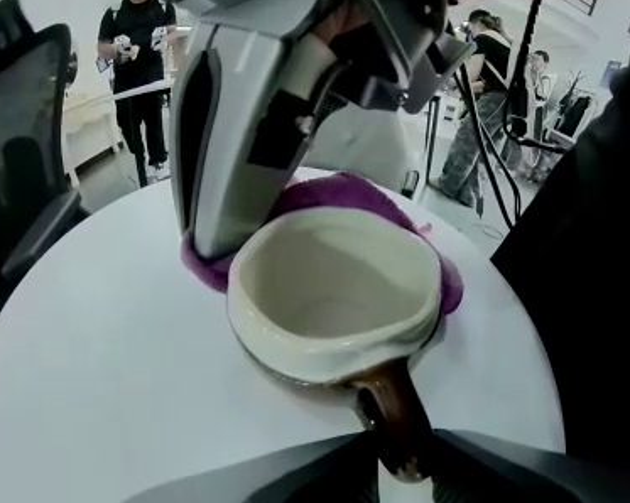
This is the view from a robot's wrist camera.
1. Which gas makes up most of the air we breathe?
Nitrogen
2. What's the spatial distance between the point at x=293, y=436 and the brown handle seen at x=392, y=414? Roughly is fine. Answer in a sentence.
The point at x=293, y=436 and the brown handle seen at x=392, y=414 sit about 7 cm from each other.
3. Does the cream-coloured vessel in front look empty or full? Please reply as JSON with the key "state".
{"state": "empty"}
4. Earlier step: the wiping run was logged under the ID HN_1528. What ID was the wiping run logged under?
HN_1528
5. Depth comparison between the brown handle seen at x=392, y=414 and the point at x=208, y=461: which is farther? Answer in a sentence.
Checking the brown handle seen at x=392, y=414 against the point at x=208, y=461, the farther from the camera turns out to be the point at x=208, y=461.
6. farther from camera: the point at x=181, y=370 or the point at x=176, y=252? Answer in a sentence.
Comparing how far the point at x=181, y=370 and the point at x=176, y=252 are from the camera, the farther is the point at x=176, y=252.
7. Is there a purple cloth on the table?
Yes, a purple cloth is on the table.
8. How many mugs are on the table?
There is one mug on the table.
